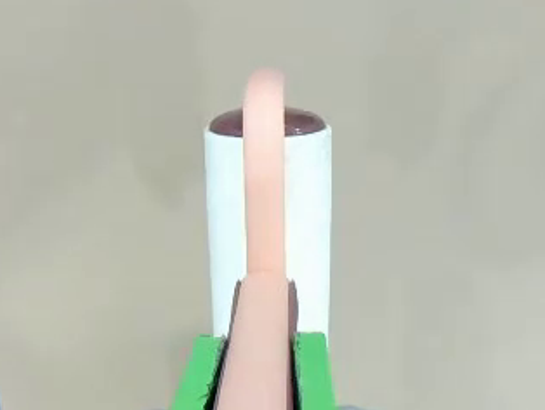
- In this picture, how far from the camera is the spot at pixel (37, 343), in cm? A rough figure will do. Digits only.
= 37
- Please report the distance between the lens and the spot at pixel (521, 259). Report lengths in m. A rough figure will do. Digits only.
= 0.48
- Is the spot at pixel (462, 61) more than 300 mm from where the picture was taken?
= Yes
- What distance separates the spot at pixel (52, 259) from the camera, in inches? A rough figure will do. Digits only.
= 15
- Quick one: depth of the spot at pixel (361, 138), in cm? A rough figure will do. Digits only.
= 43
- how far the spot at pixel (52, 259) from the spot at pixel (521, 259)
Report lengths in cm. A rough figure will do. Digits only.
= 35
